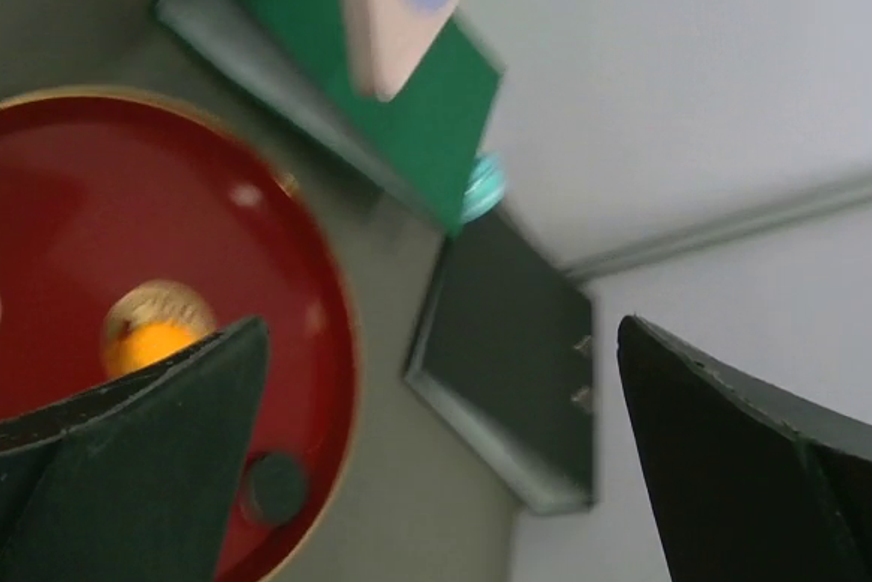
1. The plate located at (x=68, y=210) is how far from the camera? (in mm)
approx. 323 millimeters
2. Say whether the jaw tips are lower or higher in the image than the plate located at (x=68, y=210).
lower
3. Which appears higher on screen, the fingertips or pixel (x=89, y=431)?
the fingertips
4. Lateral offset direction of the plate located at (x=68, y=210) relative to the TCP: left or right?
left
